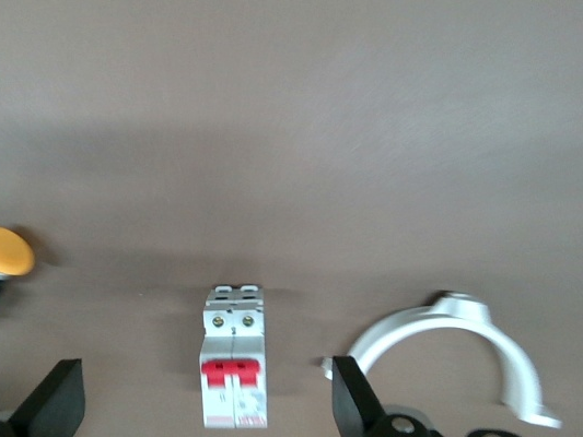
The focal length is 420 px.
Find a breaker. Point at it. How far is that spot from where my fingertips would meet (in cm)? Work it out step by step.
Where the fingertips would meet: pixel (207, 365), depth ≈ 16.4 cm
Breaker: pixel (231, 357), depth ≈ 23.2 cm
Ahead = object depth − fingertip depth = 23.2 − 16.4 = 6.8 cm
Right of the fingertips ≈ 0.9 cm
Down from the fingertips ≈ 2.1 cm
Distance = √(ahead² + right² + down²) = √(6.8² + 0.9² + 2.1²) = 7.2 cm
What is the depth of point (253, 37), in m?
0.26
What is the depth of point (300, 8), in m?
0.26
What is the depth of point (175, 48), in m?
0.27
